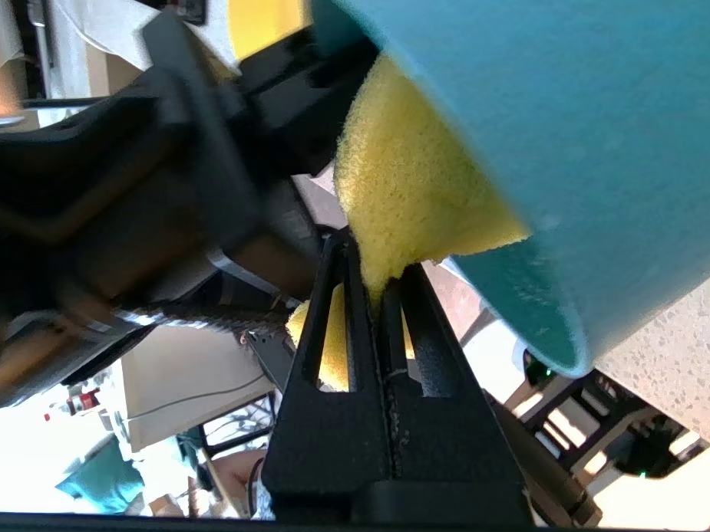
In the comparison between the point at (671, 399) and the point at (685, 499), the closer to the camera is the point at (671, 399).
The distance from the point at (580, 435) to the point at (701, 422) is 709 millimeters.
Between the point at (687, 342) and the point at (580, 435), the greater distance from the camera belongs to the point at (580, 435).
